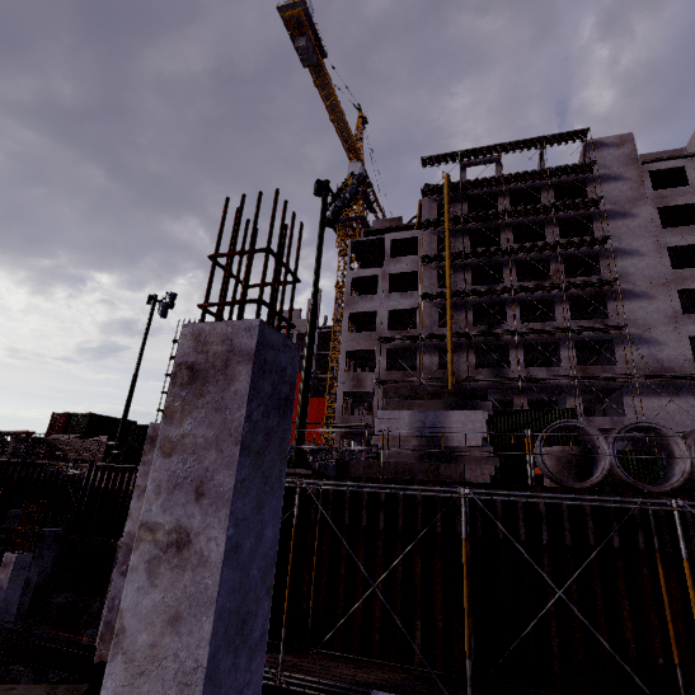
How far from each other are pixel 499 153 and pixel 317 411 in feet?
139

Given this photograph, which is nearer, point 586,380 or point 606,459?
point 606,459

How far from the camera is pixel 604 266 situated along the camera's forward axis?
111 feet

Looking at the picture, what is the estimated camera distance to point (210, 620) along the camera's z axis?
7.11 ft

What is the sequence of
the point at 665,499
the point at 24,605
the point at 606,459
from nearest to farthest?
the point at 665,499 → the point at 606,459 → the point at 24,605

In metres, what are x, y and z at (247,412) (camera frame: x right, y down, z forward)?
(-0.60, 0.38, 2.49)

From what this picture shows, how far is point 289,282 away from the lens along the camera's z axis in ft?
11.0

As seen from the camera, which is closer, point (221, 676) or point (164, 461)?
point (221, 676)

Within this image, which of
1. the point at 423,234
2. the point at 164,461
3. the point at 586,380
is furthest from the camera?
the point at 423,234

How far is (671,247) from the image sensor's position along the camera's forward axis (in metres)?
32.8

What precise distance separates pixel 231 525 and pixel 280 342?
118 cm

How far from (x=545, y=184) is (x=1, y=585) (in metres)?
45.7

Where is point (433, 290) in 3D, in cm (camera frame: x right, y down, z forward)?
(834, -556, 3852)

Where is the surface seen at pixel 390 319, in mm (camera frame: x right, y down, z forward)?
(4655, -3061, 43086)

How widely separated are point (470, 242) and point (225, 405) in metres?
43.4

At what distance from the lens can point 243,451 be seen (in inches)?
96.0

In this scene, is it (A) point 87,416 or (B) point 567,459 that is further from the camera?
(A) point 87,416

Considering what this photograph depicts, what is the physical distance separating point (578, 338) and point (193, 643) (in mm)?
36710

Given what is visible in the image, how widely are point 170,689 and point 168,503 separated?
0.86 metres

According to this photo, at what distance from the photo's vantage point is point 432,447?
47.5ft

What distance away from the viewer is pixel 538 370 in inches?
1308

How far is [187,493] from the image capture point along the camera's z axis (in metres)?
2.44

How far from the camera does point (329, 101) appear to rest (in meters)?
53.1
